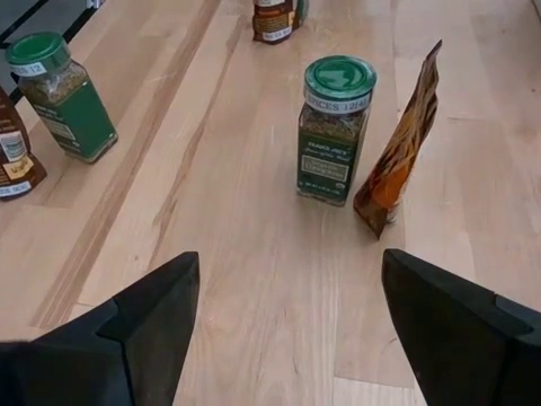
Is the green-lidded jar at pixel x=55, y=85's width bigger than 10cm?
no

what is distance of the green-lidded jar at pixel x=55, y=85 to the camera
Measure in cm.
28.4

